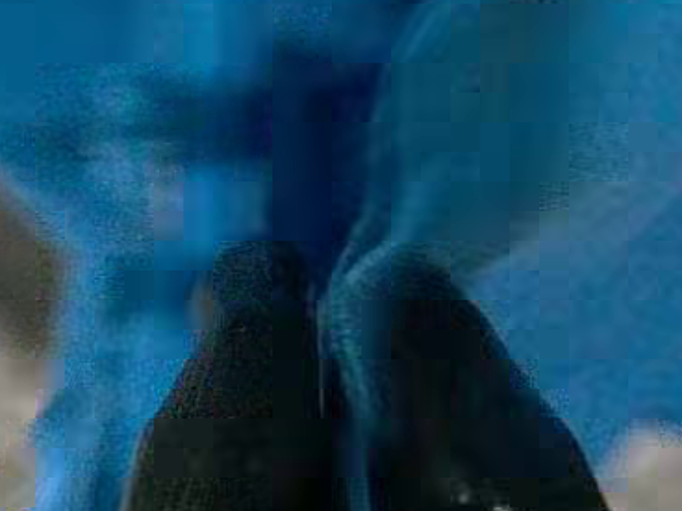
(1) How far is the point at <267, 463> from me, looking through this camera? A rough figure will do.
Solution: 0.06m.
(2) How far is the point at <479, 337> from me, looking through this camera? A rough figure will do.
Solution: 0.07m.
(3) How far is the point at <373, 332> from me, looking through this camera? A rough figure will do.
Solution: 0.07m.
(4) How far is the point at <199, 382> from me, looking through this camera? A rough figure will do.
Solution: 0.07m.
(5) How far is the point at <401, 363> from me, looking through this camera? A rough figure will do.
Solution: 0.07m.
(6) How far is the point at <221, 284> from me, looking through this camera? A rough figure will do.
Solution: 0.08m.
